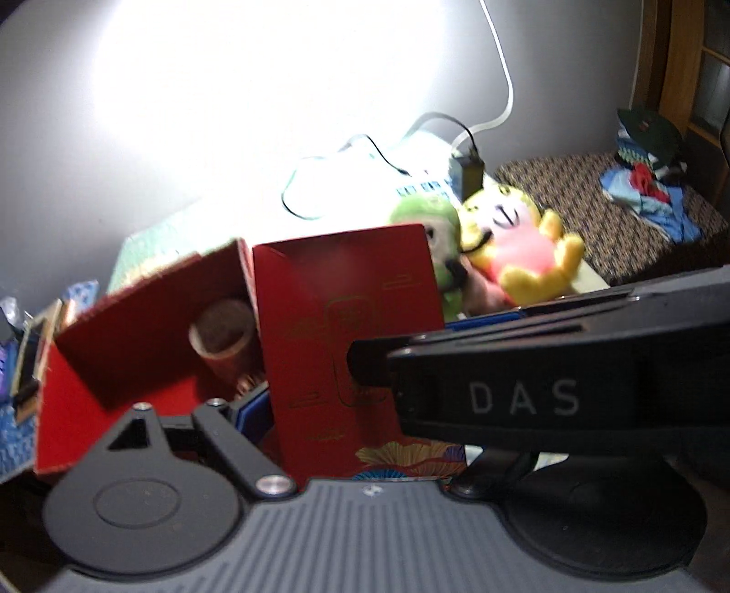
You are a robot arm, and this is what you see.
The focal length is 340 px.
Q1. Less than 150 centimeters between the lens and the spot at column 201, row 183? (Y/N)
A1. Y

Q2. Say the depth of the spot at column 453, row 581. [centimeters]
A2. 3.6 centimeters

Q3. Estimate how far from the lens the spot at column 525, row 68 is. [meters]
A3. 0.670 meters

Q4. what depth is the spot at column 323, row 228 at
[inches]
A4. 20.5 inches

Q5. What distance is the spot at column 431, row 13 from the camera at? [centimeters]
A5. 51.7 centimeters

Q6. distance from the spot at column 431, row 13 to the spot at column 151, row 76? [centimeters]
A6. 57.2 centimeters

